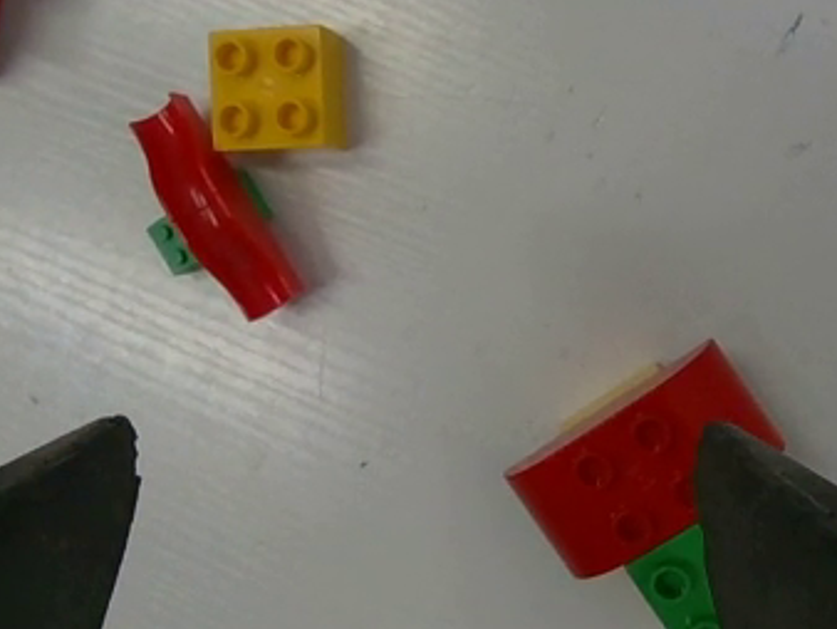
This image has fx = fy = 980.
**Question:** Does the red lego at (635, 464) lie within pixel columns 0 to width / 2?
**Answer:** no

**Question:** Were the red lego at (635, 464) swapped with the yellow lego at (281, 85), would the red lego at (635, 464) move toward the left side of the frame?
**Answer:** yes

